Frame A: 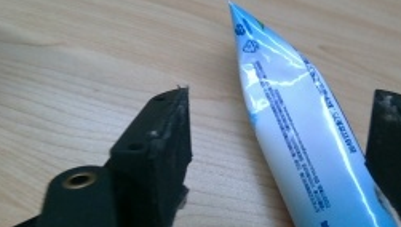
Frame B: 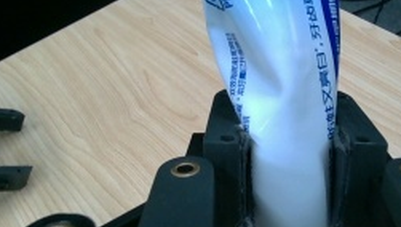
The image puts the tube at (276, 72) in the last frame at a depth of 0.08 meters.
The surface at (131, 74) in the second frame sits 0.40 meters from the camera.
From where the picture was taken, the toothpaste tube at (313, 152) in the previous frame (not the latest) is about 0.15 meters away.
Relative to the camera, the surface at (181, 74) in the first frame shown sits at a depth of 0.22 meters.
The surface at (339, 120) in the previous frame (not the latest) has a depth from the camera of 0.16 meters.
